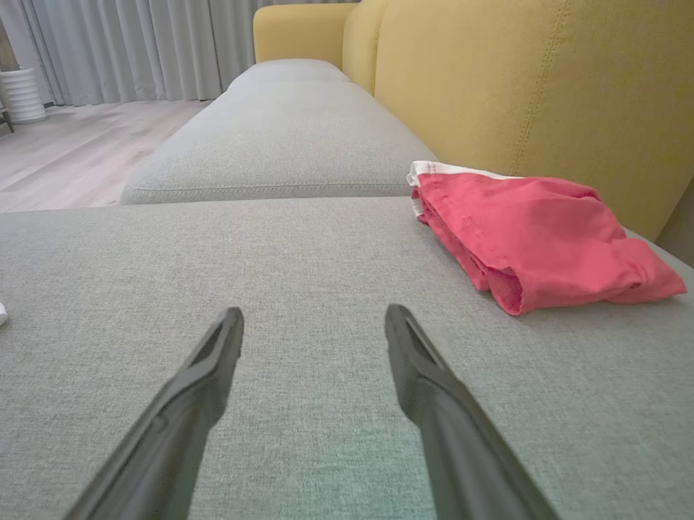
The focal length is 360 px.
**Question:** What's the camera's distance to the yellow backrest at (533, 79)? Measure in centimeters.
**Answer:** 48.6

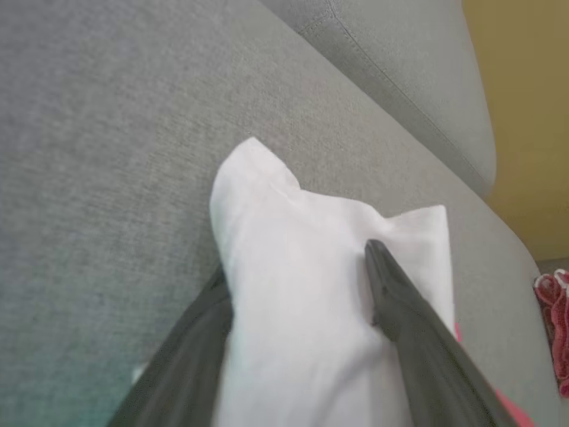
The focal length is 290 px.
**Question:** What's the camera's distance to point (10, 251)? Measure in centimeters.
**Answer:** 7.1

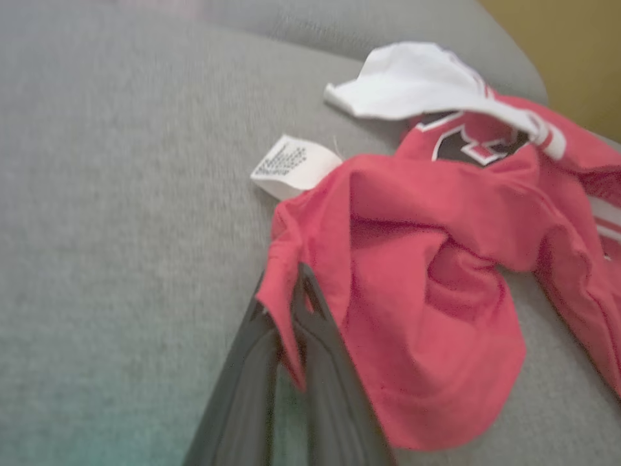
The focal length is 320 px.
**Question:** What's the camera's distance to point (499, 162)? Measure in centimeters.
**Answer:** 15.7

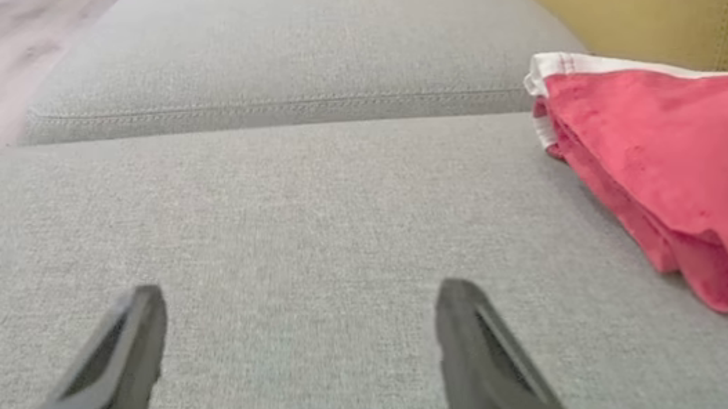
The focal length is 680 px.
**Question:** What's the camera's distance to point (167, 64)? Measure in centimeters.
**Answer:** 62.1

